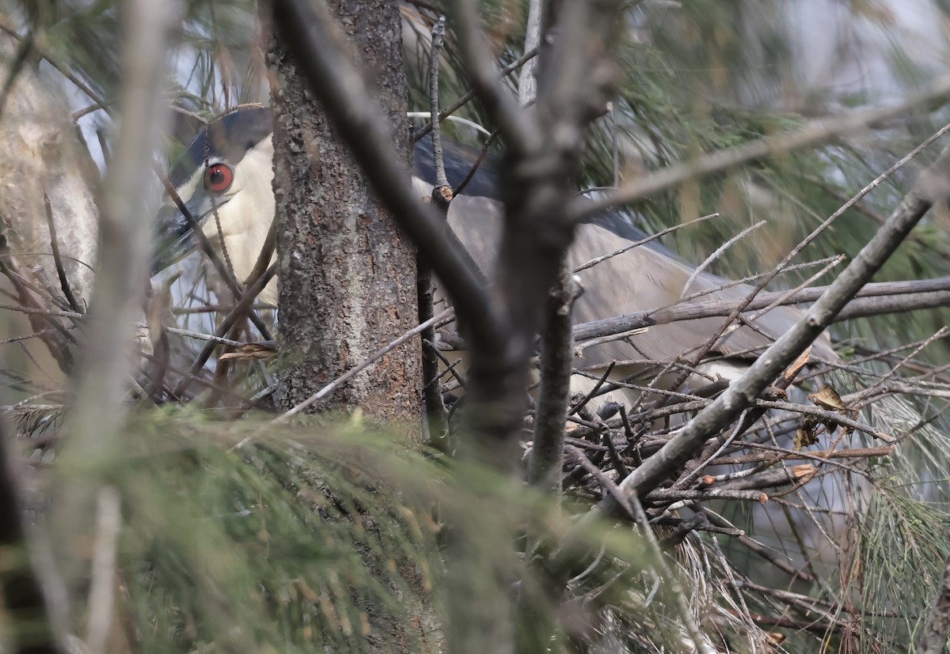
What is the maximum extent of the thin branch at 360,368? No need to be exact.
Best guess, 17cm.

So how far away from us is the dry stick at 423,270 in this picture? No need to be exact.
Approximately 104cm.

